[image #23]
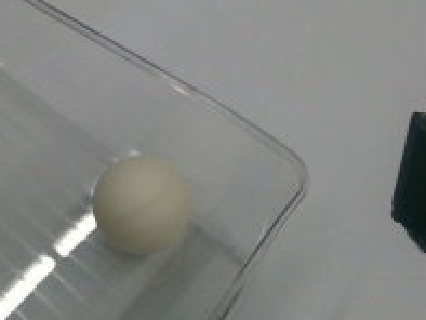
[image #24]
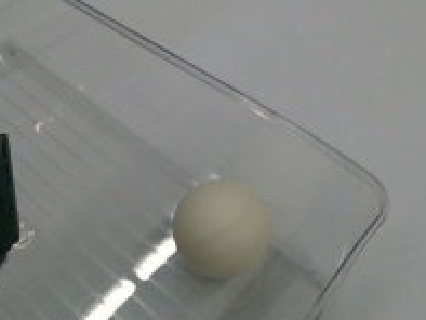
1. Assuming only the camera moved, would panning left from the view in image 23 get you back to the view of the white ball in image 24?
yes
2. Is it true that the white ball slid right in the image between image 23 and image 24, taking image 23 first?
yes
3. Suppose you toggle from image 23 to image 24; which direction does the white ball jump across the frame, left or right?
right
